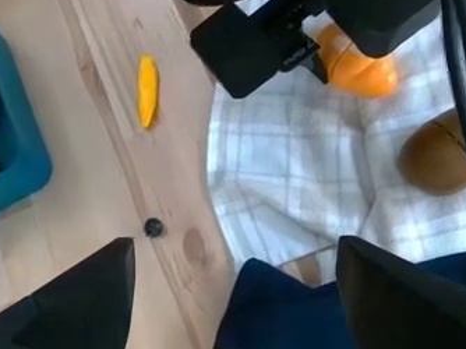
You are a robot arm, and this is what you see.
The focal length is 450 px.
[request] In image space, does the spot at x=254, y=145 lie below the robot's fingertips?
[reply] No.
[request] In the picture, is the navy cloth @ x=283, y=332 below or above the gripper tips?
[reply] Below.
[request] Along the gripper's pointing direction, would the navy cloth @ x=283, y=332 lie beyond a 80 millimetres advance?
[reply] Yes.
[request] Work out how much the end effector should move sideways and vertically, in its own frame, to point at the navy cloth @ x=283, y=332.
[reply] Right: 42 millimetres; down: 133 millimetres.
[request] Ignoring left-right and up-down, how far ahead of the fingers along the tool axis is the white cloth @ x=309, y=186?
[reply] Roughly 218 millimetres.
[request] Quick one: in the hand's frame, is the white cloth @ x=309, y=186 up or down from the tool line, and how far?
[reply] Down: 70 millimetres.
